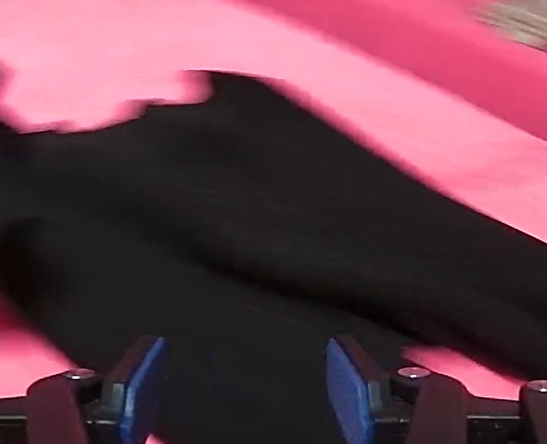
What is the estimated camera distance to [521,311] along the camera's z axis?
301mm

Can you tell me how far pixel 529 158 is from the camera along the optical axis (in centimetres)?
49.0

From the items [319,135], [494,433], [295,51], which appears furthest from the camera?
[295,51]

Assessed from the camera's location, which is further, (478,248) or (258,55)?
(258,55)

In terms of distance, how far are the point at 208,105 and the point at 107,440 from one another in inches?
15.05

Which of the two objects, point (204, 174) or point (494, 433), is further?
point (204, 174)

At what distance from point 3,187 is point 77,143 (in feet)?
0.21

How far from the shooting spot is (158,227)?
1.012ft

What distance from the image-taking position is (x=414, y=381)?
0.328 ft

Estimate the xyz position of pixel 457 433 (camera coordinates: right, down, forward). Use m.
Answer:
(0.026, 0.030, 0.079)

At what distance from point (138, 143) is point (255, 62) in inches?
8.49

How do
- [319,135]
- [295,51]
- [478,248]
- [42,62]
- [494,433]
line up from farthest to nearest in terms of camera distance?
[295,51] > [42,62] > [319,135] > [478,248] > [494,433]

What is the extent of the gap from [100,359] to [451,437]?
18.5 centimetres

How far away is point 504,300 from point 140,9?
1.692 feet

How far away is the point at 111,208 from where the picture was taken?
31.4 centimetres

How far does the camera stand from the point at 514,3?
1126 mm

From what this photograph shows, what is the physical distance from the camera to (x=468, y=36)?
97.8 cm

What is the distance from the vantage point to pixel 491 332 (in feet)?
0.93

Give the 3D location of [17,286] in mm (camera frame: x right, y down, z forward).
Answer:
(-119, 31, 260)

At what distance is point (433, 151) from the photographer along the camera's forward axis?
1.545 feet

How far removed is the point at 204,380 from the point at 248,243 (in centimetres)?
9.2

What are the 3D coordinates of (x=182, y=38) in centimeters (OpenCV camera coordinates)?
(-9.4, -19.1, 59.8)

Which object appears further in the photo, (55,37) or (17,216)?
(55,37)
